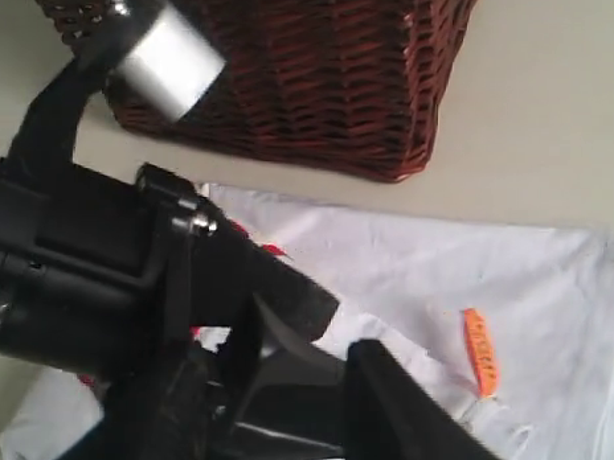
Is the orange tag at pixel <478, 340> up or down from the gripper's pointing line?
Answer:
It's down.
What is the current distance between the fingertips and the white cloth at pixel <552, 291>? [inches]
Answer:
approx 14.2 in
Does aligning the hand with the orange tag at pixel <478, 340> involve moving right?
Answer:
Yes
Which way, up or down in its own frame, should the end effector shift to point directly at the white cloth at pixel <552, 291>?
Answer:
Move down.
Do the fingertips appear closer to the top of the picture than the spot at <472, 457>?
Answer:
Yes.
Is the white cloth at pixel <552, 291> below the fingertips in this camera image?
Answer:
No.
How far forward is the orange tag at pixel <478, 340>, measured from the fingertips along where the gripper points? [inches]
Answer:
Roughly 10.2 in ahead of the tips.
